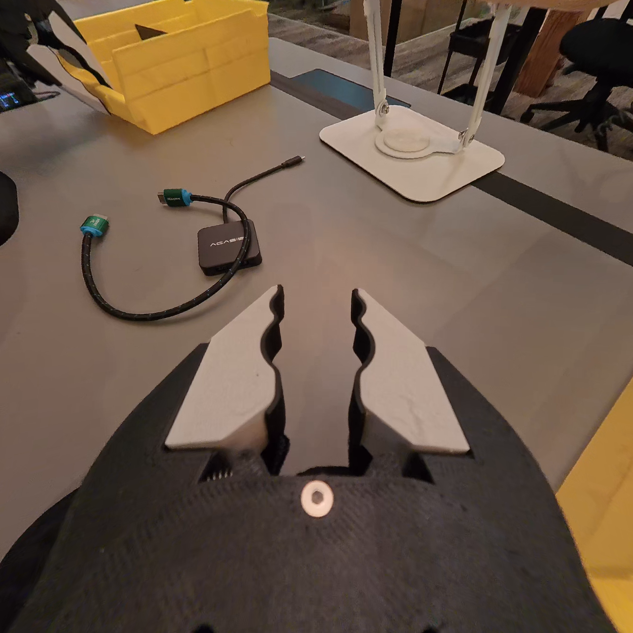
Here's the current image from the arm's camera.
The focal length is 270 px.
- From where this photo was taken, how far away is the black switch seen at column 227, row 246?
- Estimated at 27.1cm.
- Find the distance between the black office chair seen at column 596, row 58 and the camera.
- 121.8cm from the camera.
- Would you say the bin seen at column 192, row 68 or the blue-grey inset panel seen at column 342, row 87 is farther from the camera?
- That's the blue-grey inset panel.
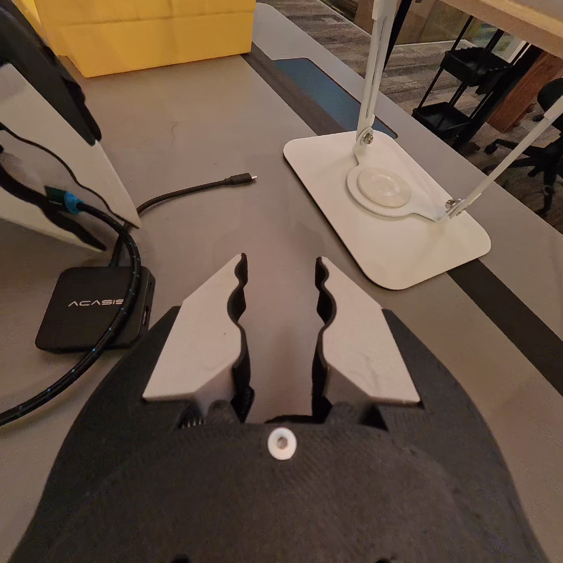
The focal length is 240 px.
- From where this photo was taken, how far away is the small plug seen at column 240, row 178?
- Estimated at 25.0cm.
- Find the distance between the yellow box seen at column 152, row 30 and the camera.
- 31.1cm from the camera.
- Would you say the switch seen at column 82, row 310 or the spot at column 483, row 93 is farther from the camera?
- That's the spot at column 483, row 93.
